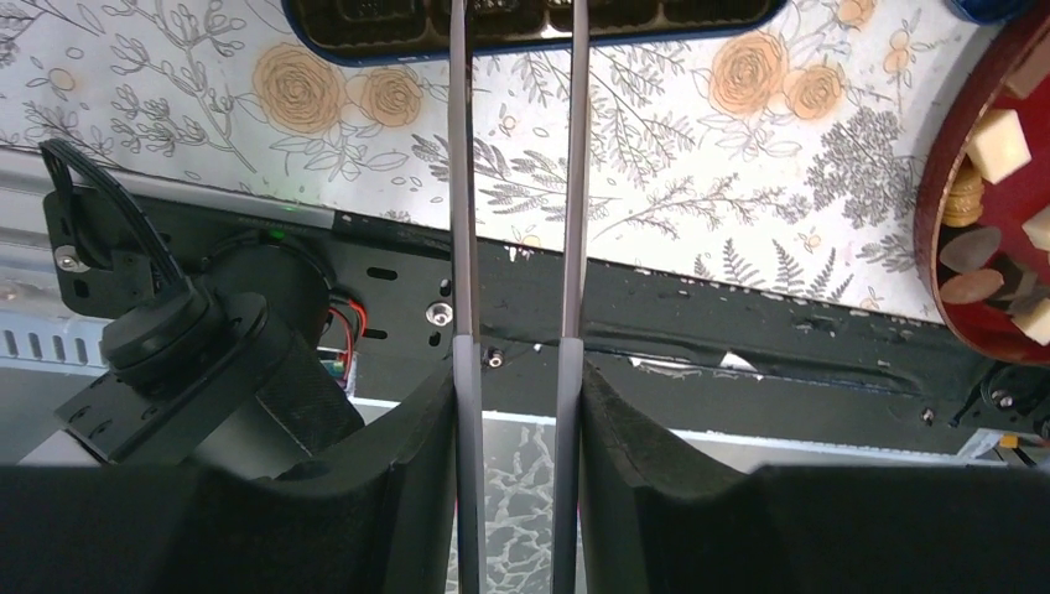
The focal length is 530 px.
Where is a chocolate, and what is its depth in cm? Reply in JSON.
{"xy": [971, 241], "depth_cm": 31.0}
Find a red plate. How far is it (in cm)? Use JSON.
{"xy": [1018, 197], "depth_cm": 31.9}
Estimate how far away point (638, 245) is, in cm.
30.6
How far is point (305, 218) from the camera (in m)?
0.272
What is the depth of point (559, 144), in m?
0.269
